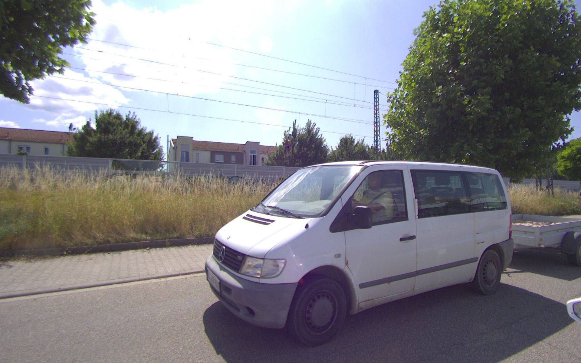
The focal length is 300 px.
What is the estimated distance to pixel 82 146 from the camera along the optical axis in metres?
24.4

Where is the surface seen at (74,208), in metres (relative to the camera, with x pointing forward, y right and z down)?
(7.08, -5.17, 0.57)

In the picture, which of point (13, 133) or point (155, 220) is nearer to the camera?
point (155, 220)

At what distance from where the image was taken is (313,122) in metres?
35.9

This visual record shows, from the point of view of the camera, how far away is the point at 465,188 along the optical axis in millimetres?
5563

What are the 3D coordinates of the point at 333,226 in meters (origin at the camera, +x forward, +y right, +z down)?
(3.26, 0.44, 0.45)

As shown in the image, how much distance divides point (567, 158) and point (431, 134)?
55.7ft

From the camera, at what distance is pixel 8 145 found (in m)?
36.0

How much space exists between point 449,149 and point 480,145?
37.6 inches

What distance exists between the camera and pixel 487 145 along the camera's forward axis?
10858 mm

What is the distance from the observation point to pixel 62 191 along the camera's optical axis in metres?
7.50

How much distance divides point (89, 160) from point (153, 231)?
1924cm

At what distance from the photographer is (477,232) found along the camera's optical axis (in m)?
4.15

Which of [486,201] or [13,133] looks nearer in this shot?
[486,201]

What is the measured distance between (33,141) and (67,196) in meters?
40.7

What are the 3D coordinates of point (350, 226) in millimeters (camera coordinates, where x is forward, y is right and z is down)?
(3167, 612, 440)

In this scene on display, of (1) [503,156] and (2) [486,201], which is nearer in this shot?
(2) [486,201]

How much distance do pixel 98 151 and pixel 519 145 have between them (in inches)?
1091

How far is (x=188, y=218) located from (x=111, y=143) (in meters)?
21.2

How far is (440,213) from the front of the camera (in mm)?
3852

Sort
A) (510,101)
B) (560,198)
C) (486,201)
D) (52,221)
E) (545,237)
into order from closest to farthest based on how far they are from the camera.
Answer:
1. (486,201)
2. (545,237)
3. (52,221)
4. (510,101)
5. (560,198)

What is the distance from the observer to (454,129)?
11.4 metres

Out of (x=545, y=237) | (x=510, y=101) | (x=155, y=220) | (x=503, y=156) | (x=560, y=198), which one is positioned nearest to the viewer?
(x=545, y=237)
